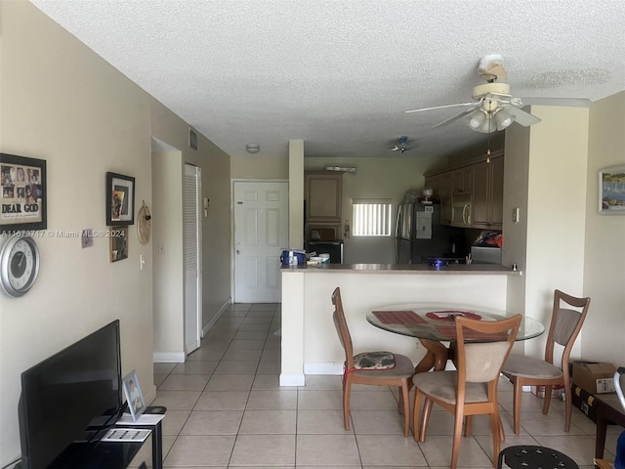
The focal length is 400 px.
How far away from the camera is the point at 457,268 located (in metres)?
3.55

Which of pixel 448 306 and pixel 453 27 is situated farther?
pixel 448 306

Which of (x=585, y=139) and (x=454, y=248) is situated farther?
(x=454, y=248)

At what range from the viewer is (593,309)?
3.15 metres

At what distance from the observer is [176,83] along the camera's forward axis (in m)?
2.67

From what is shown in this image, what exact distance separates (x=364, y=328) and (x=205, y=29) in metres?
2.71

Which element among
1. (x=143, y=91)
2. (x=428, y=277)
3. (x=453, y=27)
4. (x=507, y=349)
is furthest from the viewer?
(x=428, y=277)

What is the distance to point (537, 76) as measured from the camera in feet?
8.20

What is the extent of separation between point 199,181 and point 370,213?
9.20 ft

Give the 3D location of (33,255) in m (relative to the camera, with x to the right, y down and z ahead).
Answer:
(-1.16, 0.09, 1.68)

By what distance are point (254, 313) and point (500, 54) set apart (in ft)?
14.8

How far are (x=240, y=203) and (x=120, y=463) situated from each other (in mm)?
4657

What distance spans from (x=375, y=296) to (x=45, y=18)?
2.97m

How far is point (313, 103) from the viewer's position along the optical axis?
3.08m

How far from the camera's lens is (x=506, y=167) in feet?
11.8

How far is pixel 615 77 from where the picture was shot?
8.34ft

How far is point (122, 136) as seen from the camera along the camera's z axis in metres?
2.52

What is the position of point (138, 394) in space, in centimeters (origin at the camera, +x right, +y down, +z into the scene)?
(-92, 84, 212)

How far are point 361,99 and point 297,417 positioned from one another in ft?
7.75

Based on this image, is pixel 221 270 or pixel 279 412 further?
pixel 221 270

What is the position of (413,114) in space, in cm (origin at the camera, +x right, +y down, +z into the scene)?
(87, -103, 345)

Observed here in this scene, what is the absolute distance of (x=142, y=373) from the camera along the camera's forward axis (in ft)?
9.54

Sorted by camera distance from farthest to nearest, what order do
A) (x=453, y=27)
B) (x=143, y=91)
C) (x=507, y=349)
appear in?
(x=143, y=91)
(x=507, y=349)
(x=453, y=27)
